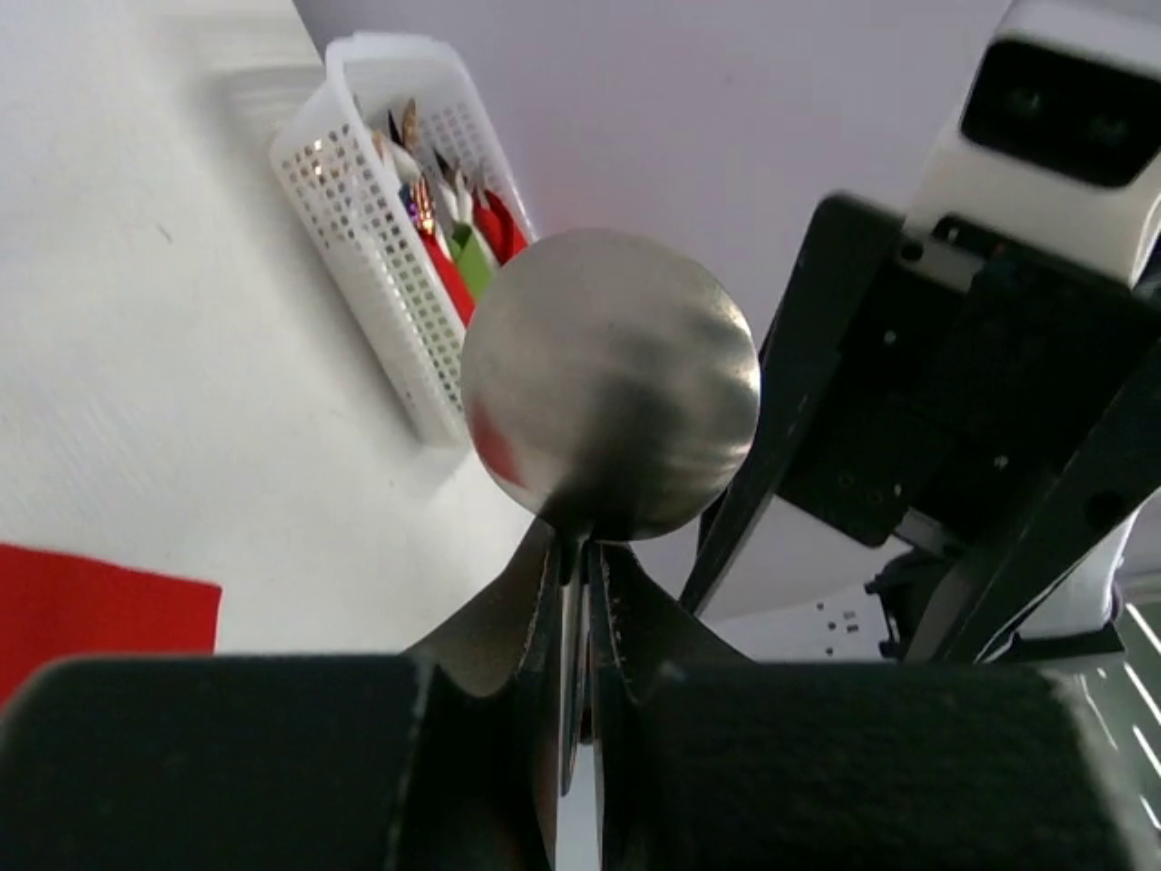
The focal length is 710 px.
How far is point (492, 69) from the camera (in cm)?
69.2
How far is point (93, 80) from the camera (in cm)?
41.5
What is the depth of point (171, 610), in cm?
37.1
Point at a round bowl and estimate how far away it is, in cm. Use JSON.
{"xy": [610, 381], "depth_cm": 10.8}
